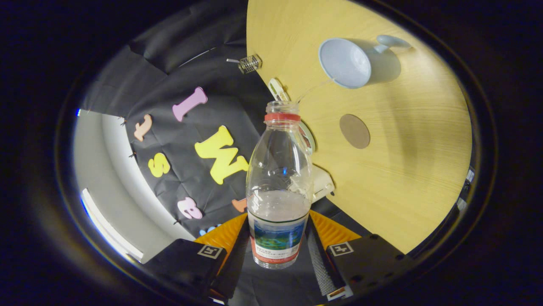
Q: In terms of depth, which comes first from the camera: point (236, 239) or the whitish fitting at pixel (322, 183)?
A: Point (236, 239) is closer.
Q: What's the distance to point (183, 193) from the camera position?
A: That's 91.0 cm.
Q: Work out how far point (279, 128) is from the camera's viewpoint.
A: About 10.4 cm from the camera.
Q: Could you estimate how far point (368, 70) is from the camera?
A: Its depth is about 8.3 cm.
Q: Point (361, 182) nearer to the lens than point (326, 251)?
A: no
